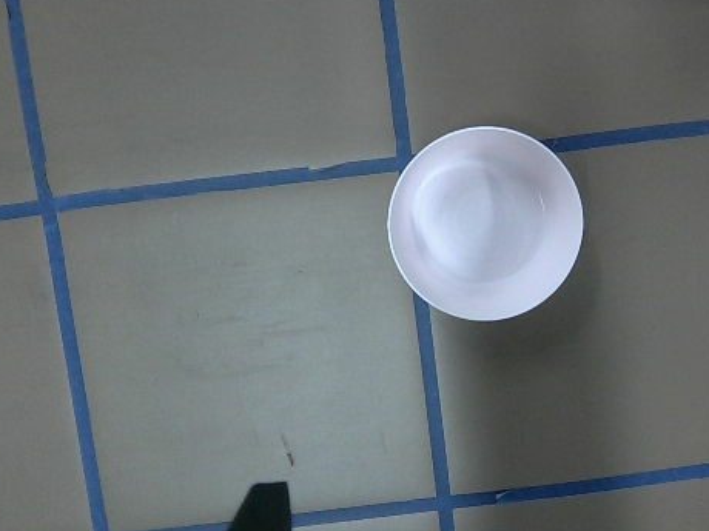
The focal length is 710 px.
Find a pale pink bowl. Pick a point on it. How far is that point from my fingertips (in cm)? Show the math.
Where the fingertips would meet: at (503, 494), depth ≈ 16.0 cm
Pale pink bowl: at (483, 225), depth ≈ 48.0 cm
Forward = object depth - fingertip depth = 48.0 - 16.0 = 32.0 cm
Right of the fingertips ≈ 1.1 cm
Down from the fingertips ≈ -6.6 cm
Total distance = sqrt(forward^2 + right^2 + down^2) = sqrt(32.0^2 + 1.1^2 + (-6.6)^2) = 32.7 cm
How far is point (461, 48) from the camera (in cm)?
47.0
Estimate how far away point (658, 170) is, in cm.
47.9
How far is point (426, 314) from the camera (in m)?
0.488
